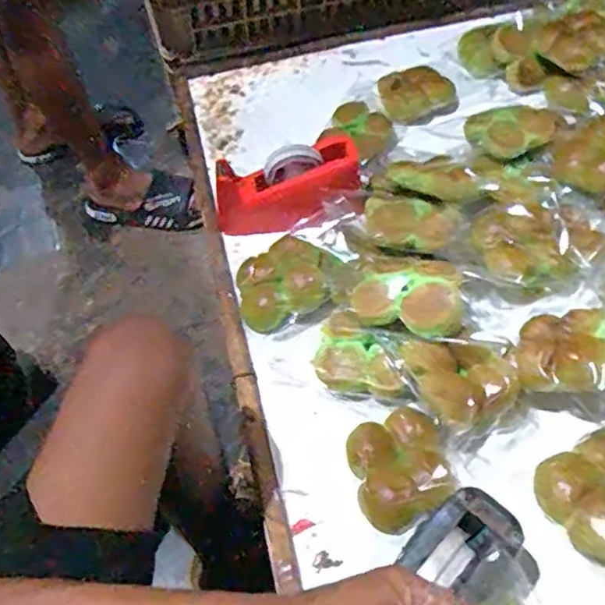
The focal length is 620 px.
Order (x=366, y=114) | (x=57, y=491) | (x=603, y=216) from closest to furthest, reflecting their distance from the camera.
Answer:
(x=57, y=491)
(x=603, y=216)
(x=366, y=114)

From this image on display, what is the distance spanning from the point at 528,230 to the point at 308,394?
32.8 centimetres

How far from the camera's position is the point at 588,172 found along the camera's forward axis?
78.9 cm

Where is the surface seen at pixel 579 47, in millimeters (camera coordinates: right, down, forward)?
(395, -365, 890)

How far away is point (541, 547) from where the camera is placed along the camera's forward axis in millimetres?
622

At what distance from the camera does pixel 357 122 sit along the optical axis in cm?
93.4

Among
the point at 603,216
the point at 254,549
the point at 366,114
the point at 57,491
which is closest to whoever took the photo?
the point at 57,491

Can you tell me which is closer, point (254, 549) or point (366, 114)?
point (254, 549)

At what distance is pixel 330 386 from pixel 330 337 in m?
0.056

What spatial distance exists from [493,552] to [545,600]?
129mm

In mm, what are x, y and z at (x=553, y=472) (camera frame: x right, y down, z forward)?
(248, 167, 631)

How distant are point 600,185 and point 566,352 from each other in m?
0.249

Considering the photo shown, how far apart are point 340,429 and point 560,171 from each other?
436mm

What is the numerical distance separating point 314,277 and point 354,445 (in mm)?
204

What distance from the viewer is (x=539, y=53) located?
0.928 meters

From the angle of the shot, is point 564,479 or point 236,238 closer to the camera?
point 564,479

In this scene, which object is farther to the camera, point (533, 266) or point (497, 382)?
point (533, 266)

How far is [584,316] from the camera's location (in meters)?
0.696

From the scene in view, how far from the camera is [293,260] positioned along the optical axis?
76.2 centimetres

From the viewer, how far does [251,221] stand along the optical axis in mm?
841

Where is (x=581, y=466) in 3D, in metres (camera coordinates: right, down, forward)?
(0.272, 0.159, 0.623)

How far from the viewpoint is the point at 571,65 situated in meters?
0.902

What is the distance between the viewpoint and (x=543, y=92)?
0.945m
